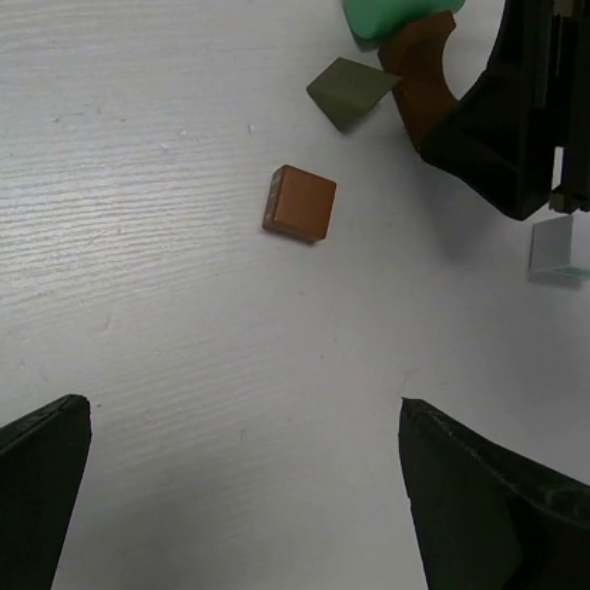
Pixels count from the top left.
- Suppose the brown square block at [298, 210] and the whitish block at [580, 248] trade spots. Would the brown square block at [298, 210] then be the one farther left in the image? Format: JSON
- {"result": "no"}
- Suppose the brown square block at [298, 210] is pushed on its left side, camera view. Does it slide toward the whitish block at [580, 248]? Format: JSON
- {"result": "yes"}
